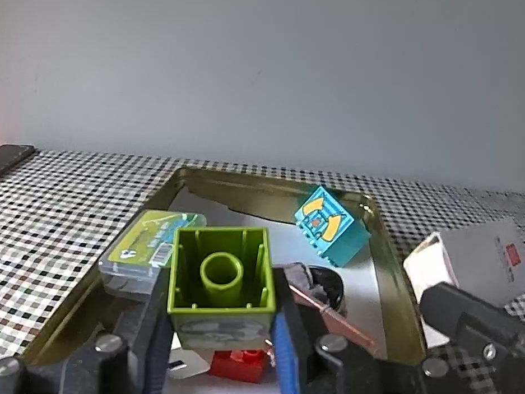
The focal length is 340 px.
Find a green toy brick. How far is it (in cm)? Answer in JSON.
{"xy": [222, 277], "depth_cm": 10.9}
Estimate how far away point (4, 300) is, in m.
0.214
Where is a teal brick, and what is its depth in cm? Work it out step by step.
Location: (331, 227)
Edge pixels: (311, 246), (348, 210)
Size in pixels = √((348 − 311)² + (246 − 210)²) = 52 px
Physical size ≈ 4.3 cm
Distance = focal length × physical size ÷ size in pixels = 340 × 4.3 ÷ 52 = 28.1 cm
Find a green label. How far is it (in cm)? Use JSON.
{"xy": [152, 246], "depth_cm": 20.7}
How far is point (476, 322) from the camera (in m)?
0.088
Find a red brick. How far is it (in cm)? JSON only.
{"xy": [239, 364], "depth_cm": 16.9}
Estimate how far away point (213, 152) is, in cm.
50.9
